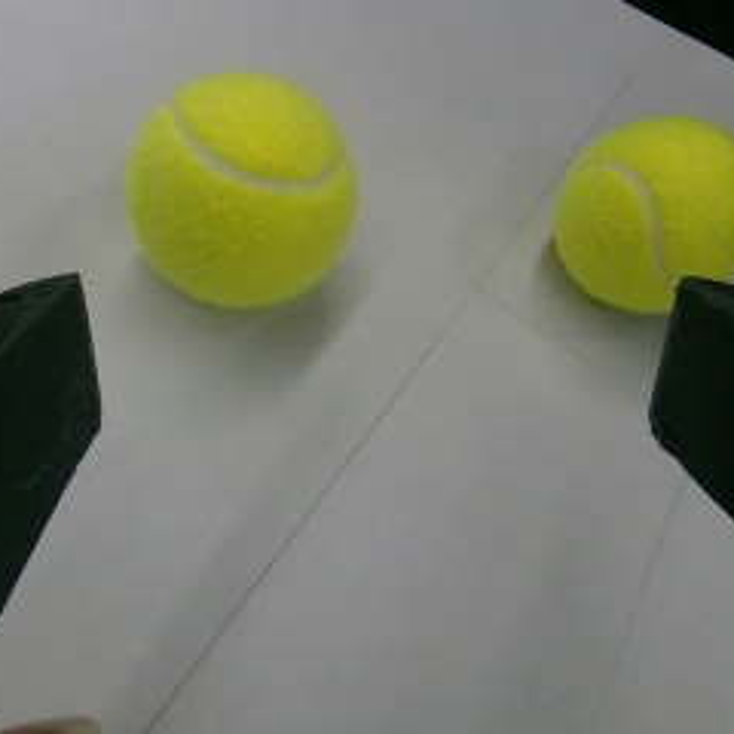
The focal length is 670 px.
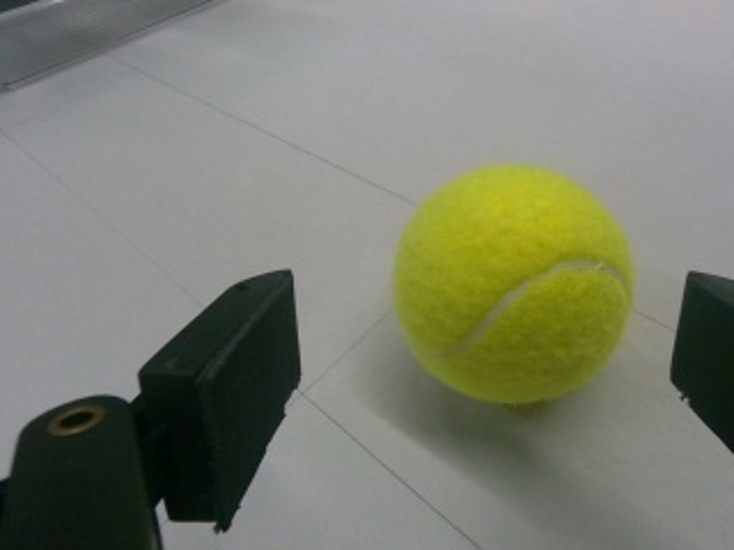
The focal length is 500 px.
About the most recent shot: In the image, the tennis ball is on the right.
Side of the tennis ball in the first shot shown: left.
